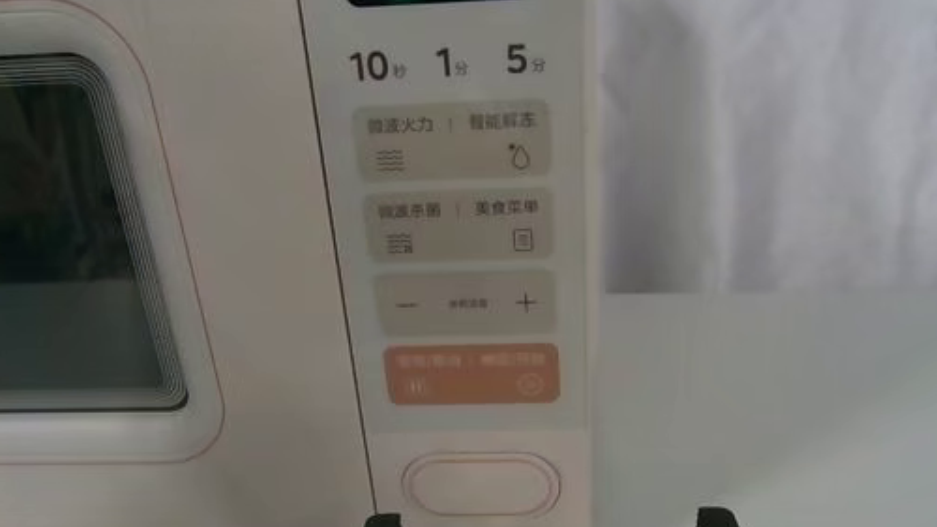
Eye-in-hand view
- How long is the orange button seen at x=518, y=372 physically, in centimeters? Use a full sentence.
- Along its longest axis, the orange button seen at x=518, y=372 measures 5.9 cm.
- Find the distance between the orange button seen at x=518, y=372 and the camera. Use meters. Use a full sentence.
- The depth of the orange button seen at x=518, y=372 is 0.249 m.
